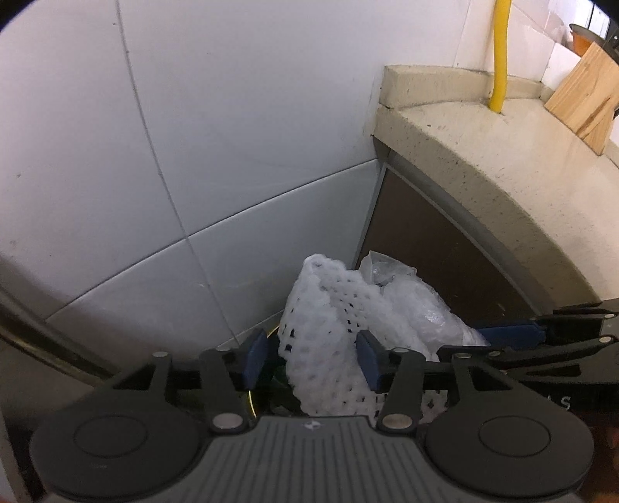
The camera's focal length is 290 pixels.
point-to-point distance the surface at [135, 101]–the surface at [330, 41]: 14 cm
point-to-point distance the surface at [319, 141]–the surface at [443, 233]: 16 cm
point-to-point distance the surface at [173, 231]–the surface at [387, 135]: 21 cm
